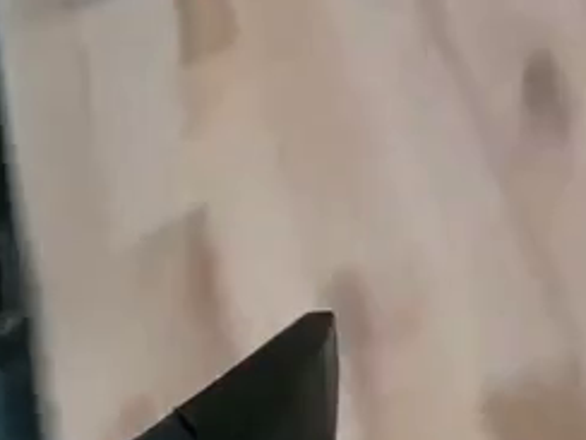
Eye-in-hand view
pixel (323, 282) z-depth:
32.1 centimeters.
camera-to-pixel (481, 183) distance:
30.1 centimeters.
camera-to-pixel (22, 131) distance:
42.3 centimeters.
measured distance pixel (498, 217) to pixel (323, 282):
7.6 centimeters.
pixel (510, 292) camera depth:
28.4 centimeters.
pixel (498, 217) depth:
29.4 centimeters.
